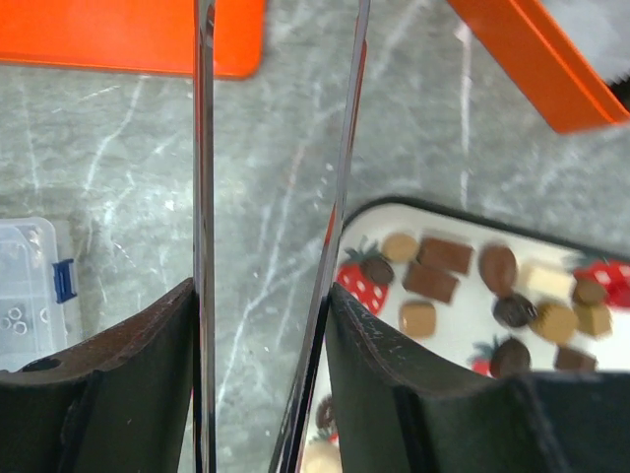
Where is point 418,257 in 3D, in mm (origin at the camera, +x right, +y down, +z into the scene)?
(74, 15, 310)

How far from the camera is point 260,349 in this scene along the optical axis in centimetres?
32.0

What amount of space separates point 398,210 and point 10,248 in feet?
0.846

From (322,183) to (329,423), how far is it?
17.9cm

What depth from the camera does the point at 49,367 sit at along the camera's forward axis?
0.069 metres

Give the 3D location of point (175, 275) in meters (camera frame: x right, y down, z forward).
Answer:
(-0.103, 0.029, 0.307)

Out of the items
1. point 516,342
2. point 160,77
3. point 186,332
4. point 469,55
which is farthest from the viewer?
point 516,342

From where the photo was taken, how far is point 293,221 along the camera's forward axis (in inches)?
12.33

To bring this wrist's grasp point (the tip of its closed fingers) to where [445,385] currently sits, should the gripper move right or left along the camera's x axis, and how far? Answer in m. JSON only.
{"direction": "right", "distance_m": 0.038}

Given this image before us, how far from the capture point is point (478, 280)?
0.329 meters

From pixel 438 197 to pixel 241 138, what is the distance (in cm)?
15.1

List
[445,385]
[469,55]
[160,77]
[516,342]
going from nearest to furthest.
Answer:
[445,385] → [160,77] → [469,55] → [516,342]

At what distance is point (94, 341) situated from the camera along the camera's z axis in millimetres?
86

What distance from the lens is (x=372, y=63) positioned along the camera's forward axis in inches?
12.12

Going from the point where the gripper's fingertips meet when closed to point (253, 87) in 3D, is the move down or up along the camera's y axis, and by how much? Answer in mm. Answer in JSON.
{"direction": "up", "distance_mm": 124}

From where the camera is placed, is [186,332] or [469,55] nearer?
[186,332]

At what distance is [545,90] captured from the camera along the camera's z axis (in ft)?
0.990

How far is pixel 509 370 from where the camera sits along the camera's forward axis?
33.3cm

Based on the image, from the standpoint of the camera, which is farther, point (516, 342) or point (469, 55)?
point (516, 342)

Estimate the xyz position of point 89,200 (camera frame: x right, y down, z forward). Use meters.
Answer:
(-0.163, -0.026, 0.294)

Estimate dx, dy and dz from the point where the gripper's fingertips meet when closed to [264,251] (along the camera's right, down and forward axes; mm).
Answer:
(-20, -7, 165)

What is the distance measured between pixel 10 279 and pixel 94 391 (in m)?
0.252

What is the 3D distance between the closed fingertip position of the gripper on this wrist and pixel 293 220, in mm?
168

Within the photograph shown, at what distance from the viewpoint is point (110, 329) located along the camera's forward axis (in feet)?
0.305

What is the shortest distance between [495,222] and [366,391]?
26.7cm

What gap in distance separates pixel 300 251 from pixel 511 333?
17.5cm
